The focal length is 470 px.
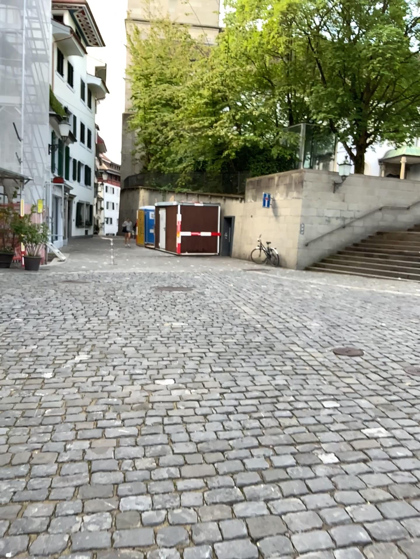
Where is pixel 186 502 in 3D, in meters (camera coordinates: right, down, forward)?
(-0.12, 1.06, 2.20)

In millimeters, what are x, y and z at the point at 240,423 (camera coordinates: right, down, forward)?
(194, 953, 3061)

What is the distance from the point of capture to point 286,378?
3.99 metres

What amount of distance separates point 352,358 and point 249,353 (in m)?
1.01

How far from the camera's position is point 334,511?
2.15m

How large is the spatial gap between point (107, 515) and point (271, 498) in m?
0.77

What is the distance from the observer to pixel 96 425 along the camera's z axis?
298 centimetres

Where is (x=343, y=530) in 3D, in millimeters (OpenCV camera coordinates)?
(570, 1090, 2018)

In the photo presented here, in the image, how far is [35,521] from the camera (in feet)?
6.74

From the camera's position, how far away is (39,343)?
4836 mm

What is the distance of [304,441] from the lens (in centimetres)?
281

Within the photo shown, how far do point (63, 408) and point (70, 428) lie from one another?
1.07ft

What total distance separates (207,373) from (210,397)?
558 millimetres

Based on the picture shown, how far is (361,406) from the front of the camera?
3373mm

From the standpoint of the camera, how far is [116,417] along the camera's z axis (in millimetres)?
3121

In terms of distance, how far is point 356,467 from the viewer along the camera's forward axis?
2.52 m
